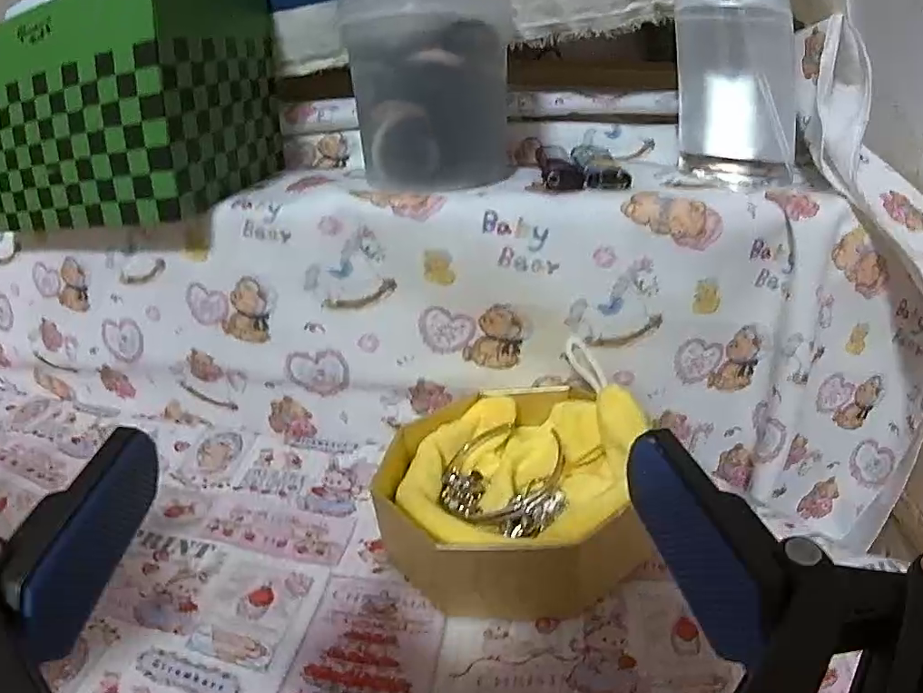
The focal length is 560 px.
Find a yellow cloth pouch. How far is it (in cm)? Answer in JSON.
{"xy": [489, 430], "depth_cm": 27.1}
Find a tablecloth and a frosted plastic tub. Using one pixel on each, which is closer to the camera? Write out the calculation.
Tablecloth: at (236, 610), depth ≈ 19.4 cm
Frosted plastic tub: at (425, 84), depth ≈ 25.9 cm
Comparison: 19.4 < 25.9
Closer: tablecloth
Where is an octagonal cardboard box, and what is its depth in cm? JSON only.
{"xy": [508, 566], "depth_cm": 17.3}
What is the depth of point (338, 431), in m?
0.314
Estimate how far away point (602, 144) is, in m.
0.327
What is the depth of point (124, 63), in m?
0.239
